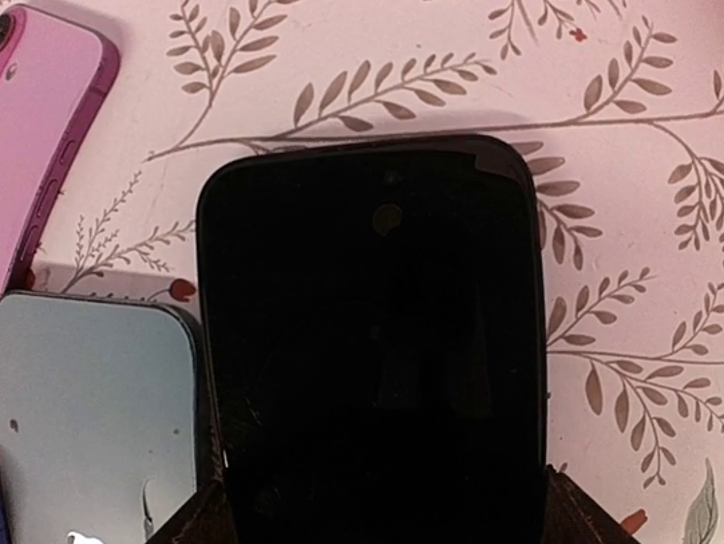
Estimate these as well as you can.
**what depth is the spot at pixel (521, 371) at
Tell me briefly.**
3.4 inches, roughly.

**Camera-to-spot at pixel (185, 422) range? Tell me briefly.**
3.7 inches or so.

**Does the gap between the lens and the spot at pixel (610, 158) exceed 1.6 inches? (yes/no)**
yes

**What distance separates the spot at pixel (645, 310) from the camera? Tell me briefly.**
The camera is 3.6 inches from the spot at pixel (645, 310).

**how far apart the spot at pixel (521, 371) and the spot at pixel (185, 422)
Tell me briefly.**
Just about 2.9 inches.

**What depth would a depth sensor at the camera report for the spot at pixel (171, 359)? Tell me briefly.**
About 3.8 inches from the camera.

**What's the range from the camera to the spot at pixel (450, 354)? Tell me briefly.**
It's about 3.4 inches away.

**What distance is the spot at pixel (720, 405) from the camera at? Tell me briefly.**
Around 3.4 inches.

